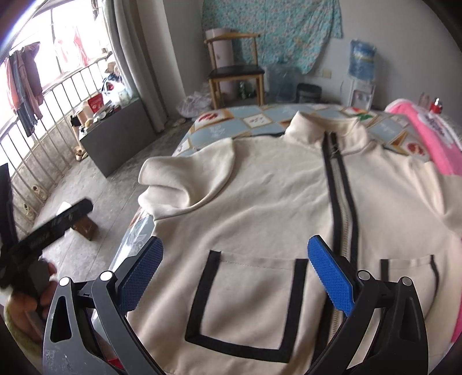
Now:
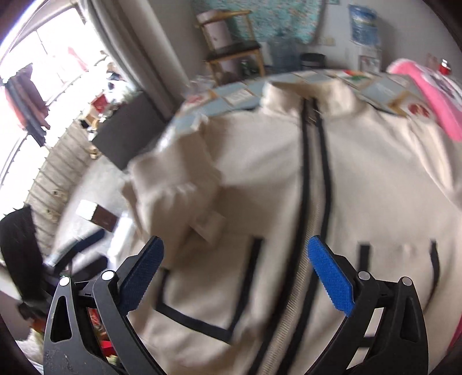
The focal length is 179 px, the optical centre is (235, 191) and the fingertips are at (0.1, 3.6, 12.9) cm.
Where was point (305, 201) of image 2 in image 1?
[336, 226]
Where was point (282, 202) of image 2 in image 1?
[315, 226]
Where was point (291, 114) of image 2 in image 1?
[314, 144]
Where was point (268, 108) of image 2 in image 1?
[292, 136]
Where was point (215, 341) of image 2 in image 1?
[270, 363]
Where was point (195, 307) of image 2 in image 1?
[239, 332]
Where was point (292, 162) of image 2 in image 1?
[319, 190]
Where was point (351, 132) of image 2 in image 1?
[364, 166]
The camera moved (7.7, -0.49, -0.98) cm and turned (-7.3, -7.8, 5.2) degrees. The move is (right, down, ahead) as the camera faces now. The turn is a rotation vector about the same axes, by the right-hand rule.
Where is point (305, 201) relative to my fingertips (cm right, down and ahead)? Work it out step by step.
Match in image 1: (336, 226)
Lens distortion: too large to triangulate
Depth by eye ~ 19.1 cm
Right of the camera ~ 8.0 cm
Down from the camera ~ 1.2 cm
From the fingertips = (right, down, depth) - fingertips = (8.0, 1.2, 19.1) - (0.1, 3.6, 12.9) = (7.9, -2.4, 6.2) cm
Would the fingertips close on that exact spot? no
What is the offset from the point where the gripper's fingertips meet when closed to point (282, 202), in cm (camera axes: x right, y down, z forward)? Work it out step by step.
Match in image 1: (315, 226)
Lens distortion: too large to triangulate
Depth by eye ~ 19.9 cm
Right of the camera ~ 5.4 cm
Down from the camera ~ 1.3 cm
From the fingertips = (right, down, depth) - fingertips = (5.4, 1.3, 19.9) - (0.1, 3.6, 12.9) = (5.3, -2.3, 7.0) cm
Would the fingertips close on that exact spot? no
